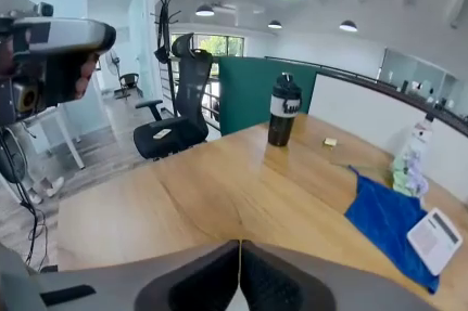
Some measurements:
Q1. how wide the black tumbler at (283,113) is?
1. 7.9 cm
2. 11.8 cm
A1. 1. 7.9 cm

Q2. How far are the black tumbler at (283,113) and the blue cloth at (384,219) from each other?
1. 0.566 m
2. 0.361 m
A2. 2. 0.361 m

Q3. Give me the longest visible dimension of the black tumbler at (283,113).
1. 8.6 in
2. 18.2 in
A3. 1. 8.6 in

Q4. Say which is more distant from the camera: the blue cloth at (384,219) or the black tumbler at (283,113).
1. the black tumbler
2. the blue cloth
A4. 1. the black tumbler

